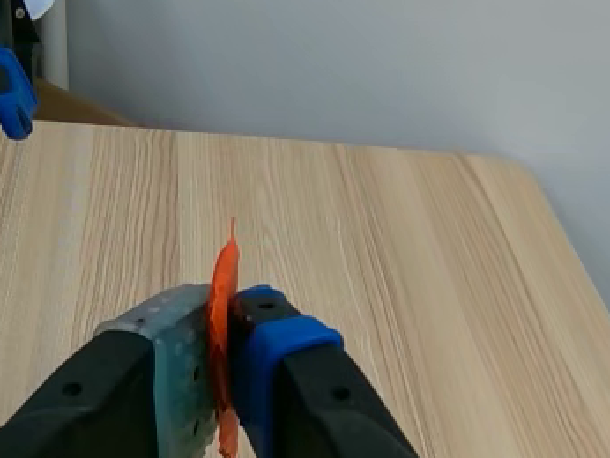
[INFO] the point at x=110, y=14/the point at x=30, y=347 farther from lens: the point at x=110, y=14
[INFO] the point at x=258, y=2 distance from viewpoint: 32.4 inches
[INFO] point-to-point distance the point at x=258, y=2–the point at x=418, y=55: 7.8 inches
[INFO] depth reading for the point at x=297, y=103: 34.4 inches
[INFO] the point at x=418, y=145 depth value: 32.6 inches
